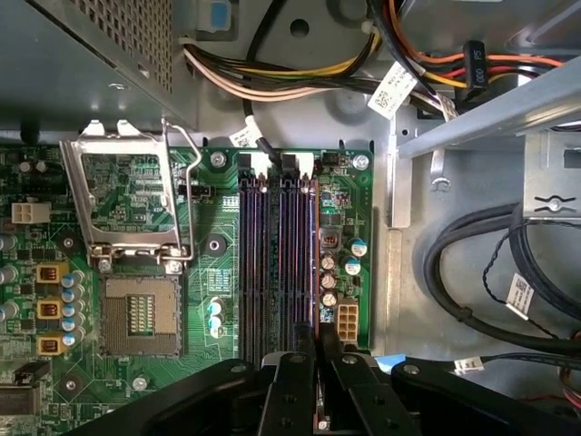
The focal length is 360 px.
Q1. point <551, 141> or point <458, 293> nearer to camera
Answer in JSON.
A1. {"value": "point <551, 141>"}

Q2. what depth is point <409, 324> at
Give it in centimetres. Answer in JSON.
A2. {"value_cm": 20.1}

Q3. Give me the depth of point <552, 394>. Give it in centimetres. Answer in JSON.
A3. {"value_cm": 20.1}

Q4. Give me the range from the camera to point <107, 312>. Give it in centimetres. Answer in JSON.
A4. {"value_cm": 18.2}

